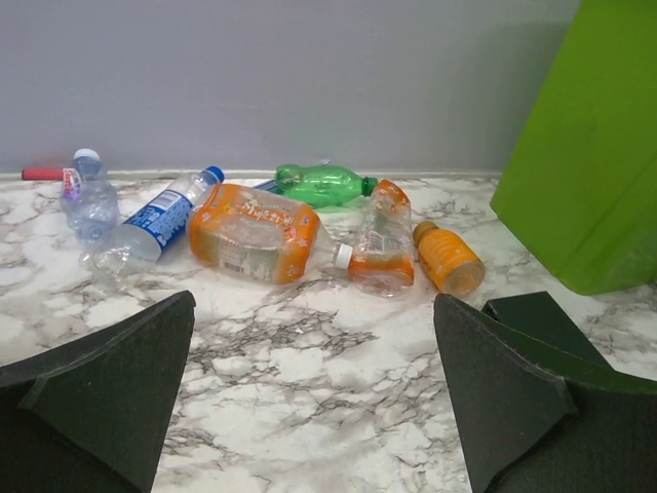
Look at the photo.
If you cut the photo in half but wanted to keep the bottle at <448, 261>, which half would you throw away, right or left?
left
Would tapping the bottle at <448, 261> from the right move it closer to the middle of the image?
yes
